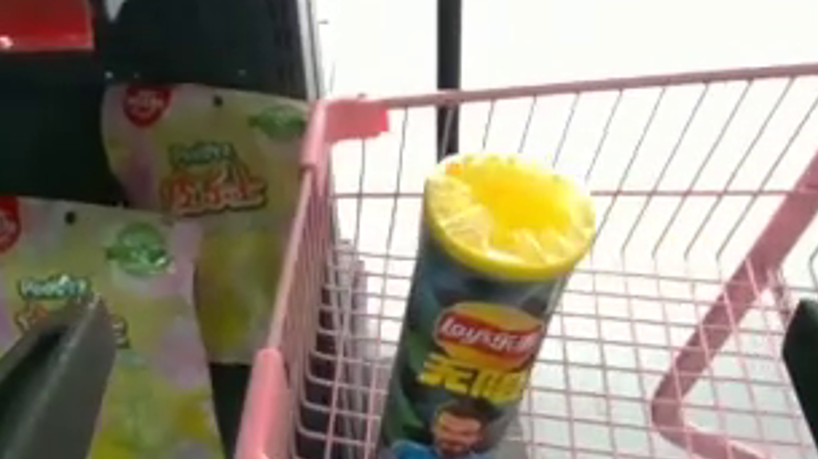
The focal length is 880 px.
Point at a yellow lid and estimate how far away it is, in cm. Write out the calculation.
Position in the image: (508, 210)
Edge pixels: (428, 185), (585, 248)
Size in the image = √((585 − 428)² + (248 − 185)²) = 169 px
Physical size ≈ 6.6 cm
Depth = focal length × physical size ÷ size in the image = 880 × 6.6 ÷ 169 = 34.4 cm
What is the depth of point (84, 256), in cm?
52.6
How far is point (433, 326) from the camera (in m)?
0.373
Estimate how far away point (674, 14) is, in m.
2.275
